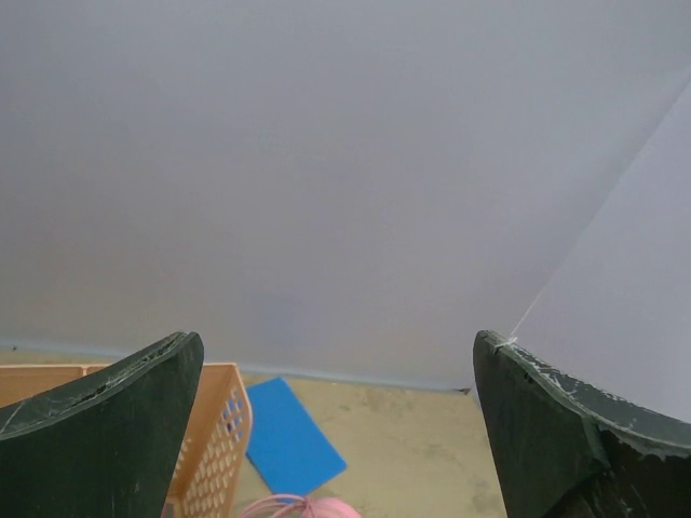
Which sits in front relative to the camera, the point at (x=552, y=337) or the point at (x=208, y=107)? point at (x=208, y=107)
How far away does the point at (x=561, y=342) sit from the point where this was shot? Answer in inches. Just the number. 41.0
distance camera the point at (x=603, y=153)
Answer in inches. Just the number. 37.0
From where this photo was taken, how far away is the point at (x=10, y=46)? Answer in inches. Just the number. 22.8
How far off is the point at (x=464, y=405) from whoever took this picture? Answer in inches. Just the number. 45.8
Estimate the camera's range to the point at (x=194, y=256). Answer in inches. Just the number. 31.6
